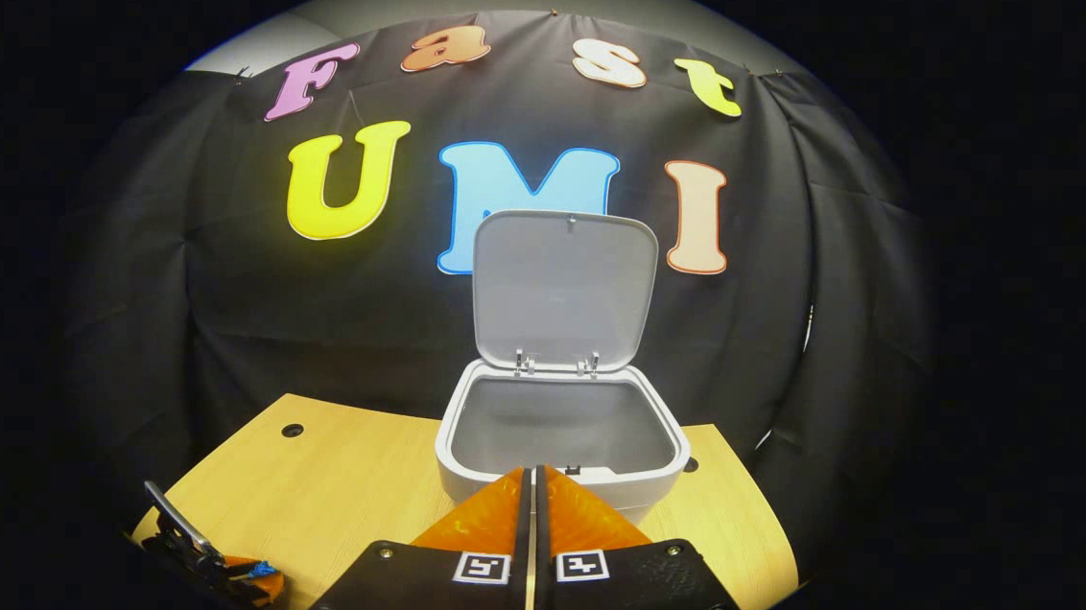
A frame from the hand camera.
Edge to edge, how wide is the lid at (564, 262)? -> 0.187 m.
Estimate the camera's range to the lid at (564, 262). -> 0.289 m.
